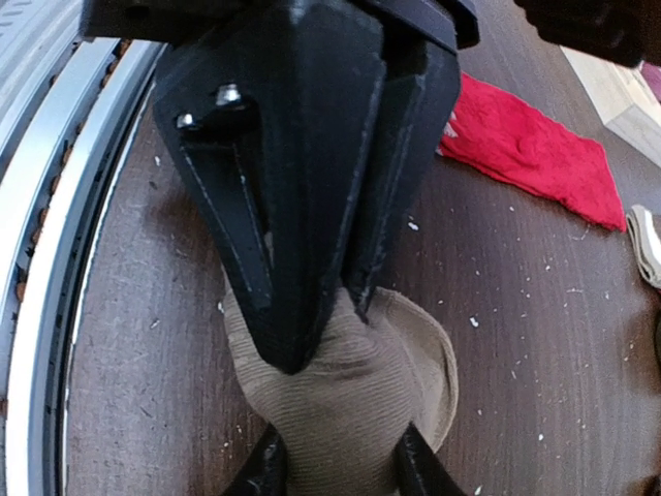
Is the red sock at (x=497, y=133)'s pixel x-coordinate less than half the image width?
no
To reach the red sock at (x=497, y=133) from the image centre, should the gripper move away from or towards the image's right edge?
towards
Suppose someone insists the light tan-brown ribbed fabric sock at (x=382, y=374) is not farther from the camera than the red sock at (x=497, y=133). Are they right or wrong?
right
